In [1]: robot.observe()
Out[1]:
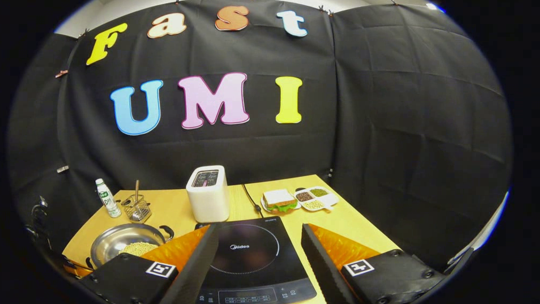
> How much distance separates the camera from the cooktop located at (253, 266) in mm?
Approximately 309 mm.
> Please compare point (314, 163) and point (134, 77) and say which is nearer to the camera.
Point (134, 77) is closer.
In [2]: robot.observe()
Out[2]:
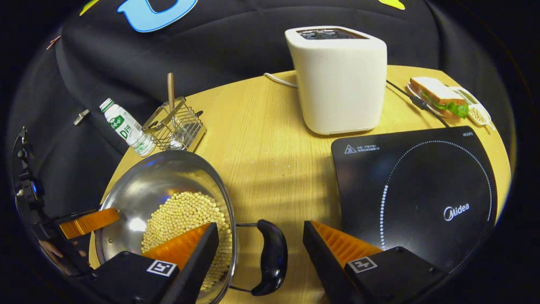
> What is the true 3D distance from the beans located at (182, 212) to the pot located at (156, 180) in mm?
Around 78 mm, point to point.
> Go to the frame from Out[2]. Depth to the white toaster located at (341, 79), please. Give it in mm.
Roughly 179 mm.
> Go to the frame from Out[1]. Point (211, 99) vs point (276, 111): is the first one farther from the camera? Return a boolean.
false
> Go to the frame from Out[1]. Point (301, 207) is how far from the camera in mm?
It's about 627 mm away.
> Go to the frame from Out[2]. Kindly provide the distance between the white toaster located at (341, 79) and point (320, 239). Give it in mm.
It comes to 192 mm.
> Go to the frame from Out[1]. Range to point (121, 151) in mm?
The depth is 717 mm.
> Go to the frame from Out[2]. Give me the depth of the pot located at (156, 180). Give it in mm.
About 238 mm from the camera.
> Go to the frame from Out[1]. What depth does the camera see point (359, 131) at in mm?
Point (359, 131) sits about 943 mm away.
